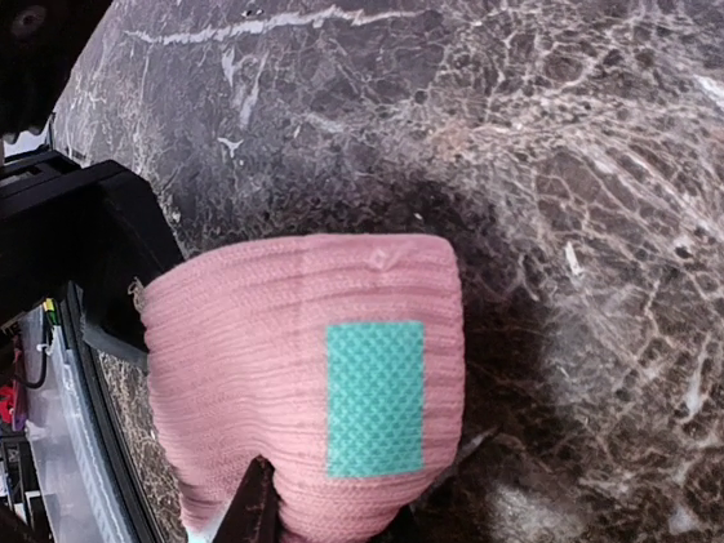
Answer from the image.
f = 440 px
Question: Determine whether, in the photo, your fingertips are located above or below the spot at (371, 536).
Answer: Above.

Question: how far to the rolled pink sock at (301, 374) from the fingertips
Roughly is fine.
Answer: 3 centimeters.

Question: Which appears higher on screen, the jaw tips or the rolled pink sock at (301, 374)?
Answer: The rolled pink sock at (301, 374).

